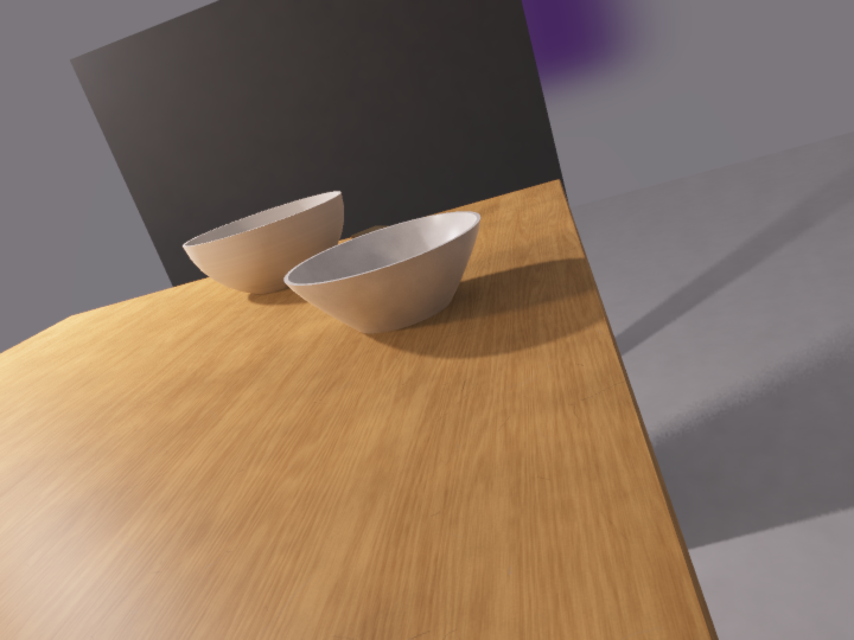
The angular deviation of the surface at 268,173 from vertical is 0°.
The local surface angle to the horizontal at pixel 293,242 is 70°.
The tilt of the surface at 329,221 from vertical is 18°.
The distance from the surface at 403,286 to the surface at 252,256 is 11.8 inches.
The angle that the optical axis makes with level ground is 18°.
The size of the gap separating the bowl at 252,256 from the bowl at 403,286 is 5.4 inches.
